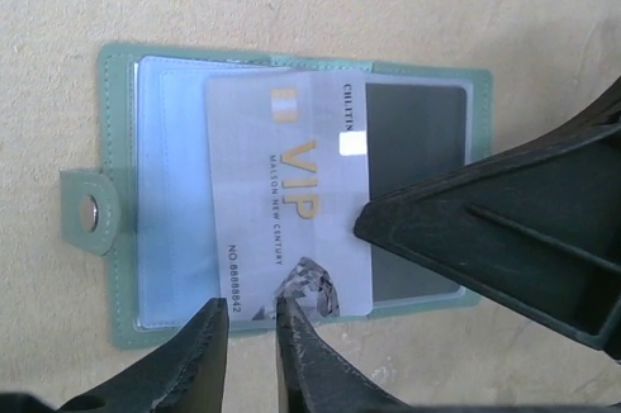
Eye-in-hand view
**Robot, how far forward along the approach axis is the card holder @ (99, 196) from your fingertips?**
1.5 cm

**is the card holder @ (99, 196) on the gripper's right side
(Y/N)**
N

